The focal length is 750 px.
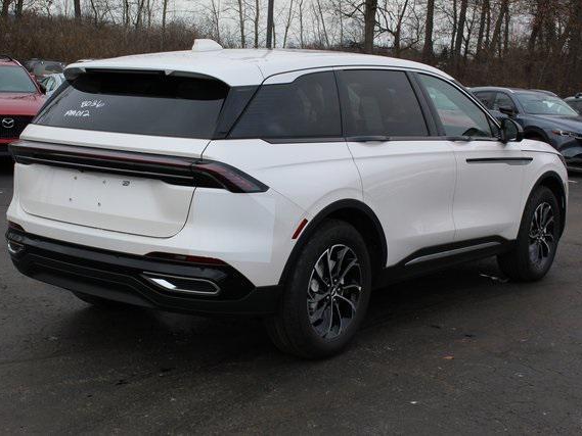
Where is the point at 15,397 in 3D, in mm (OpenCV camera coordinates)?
(-1338, 875, 3667)

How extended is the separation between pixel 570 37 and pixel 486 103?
2184 cm

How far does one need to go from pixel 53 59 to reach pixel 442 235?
32.7 m

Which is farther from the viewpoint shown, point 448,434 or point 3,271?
point 3,271

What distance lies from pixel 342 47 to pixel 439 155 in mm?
37171

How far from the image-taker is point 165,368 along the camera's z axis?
4.10m

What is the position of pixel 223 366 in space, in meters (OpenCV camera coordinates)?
(-0.37, 0.81, 4.14)

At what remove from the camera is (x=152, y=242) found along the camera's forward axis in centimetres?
366

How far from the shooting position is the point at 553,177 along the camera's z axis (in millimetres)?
6181

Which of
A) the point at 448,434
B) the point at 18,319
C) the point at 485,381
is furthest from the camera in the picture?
the point at 18,319

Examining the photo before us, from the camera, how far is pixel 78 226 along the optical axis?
12.8 feet

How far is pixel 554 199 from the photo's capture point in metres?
6.23

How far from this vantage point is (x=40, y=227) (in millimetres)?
4062

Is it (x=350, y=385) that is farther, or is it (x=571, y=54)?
(x=571, y=54)

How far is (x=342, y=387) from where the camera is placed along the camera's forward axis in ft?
12.7

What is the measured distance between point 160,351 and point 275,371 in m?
0.72

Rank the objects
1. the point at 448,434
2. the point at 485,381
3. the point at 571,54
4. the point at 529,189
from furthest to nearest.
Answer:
1. the point at 571,54
2. the point at 529,189
3. the point at 485,381
4. the point at 448,434

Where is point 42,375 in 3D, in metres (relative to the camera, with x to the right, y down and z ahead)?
(-1.30, 0.82, 3.94)

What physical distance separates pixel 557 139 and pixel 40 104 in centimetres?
935

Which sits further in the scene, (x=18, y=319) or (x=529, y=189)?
(x=529, y=189)

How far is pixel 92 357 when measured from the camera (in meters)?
4.21

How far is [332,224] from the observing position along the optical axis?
13.5 feet

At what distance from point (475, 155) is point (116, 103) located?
2.55 meters
